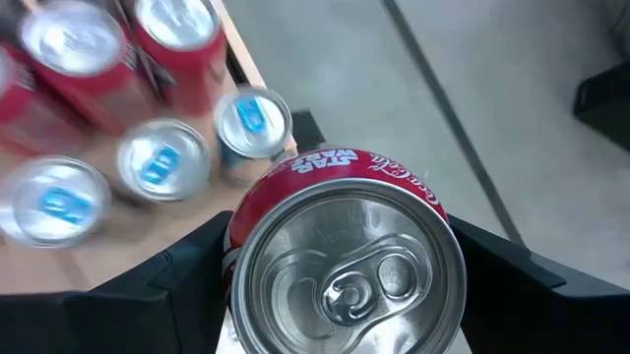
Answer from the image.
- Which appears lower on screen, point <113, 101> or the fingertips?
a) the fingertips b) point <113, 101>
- a)
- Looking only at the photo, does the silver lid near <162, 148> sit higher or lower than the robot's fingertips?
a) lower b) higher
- b)
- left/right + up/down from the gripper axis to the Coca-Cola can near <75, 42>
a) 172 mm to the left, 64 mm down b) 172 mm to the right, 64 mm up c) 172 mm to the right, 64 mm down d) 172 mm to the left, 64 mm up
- d)
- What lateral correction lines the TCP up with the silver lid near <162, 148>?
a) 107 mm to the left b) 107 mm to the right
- a)
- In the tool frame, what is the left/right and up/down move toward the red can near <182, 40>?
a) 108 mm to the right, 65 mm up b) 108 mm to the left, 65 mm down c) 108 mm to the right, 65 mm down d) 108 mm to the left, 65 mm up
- d)
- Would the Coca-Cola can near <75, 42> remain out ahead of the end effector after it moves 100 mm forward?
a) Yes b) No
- a)
